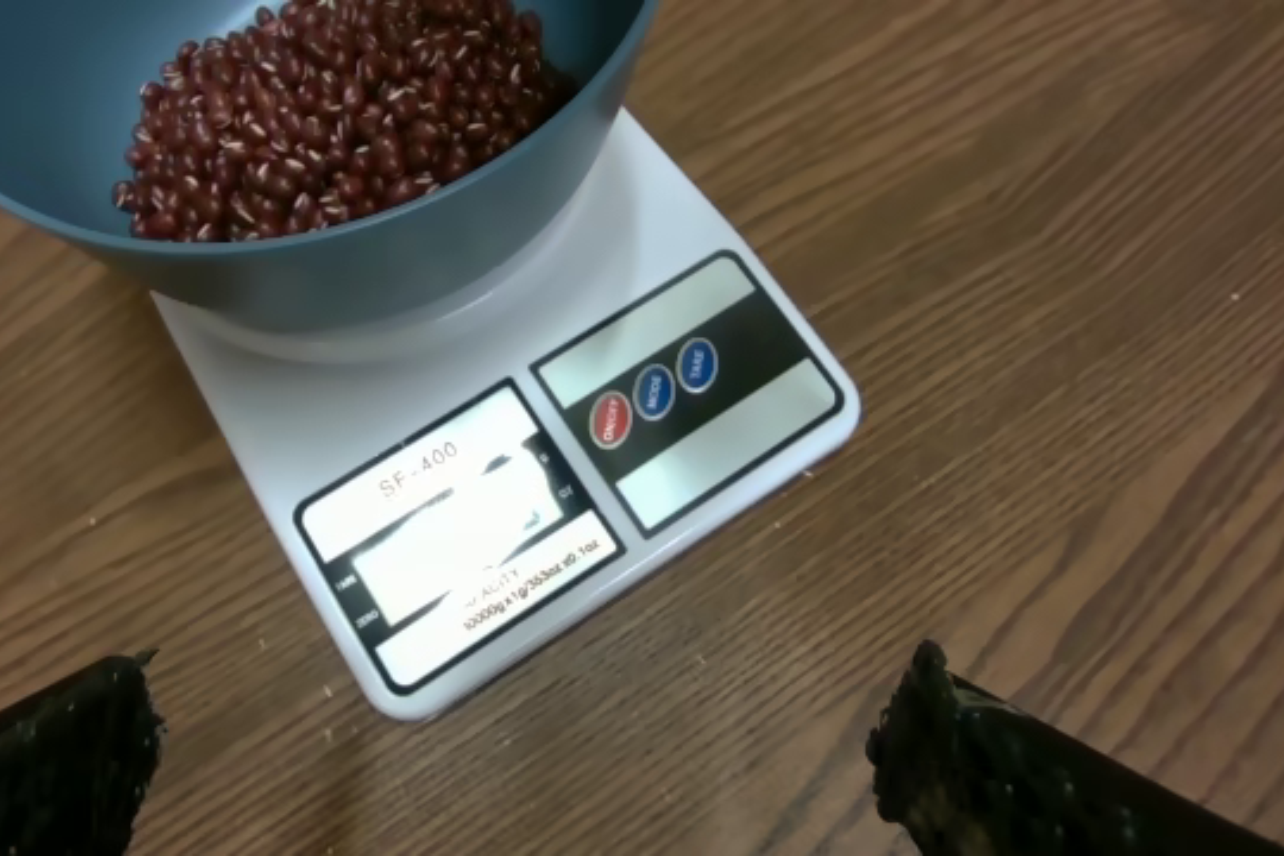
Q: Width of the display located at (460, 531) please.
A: 6.8 centimetres
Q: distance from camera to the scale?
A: 20.4 centimetres
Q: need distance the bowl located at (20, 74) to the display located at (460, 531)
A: 15.6 centimetres
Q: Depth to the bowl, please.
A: 18.7 centimetres
